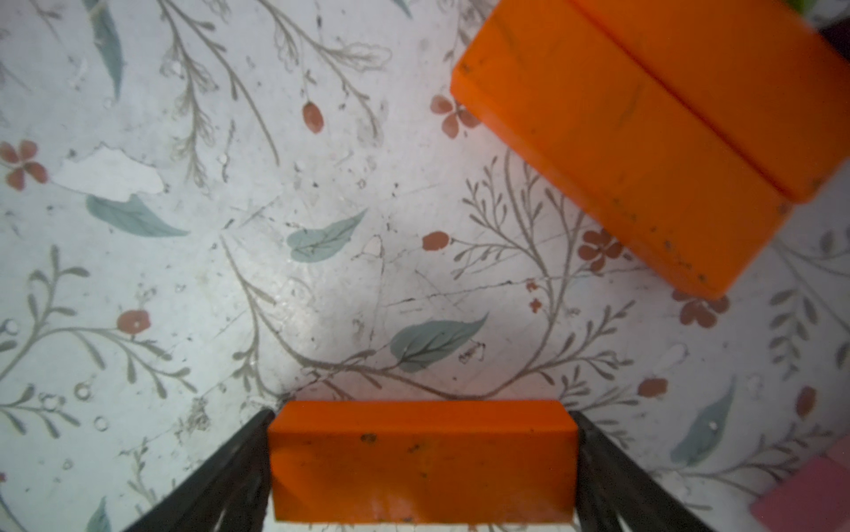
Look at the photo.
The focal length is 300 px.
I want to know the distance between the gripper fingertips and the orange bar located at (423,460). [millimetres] Looks like 12 millimetres.
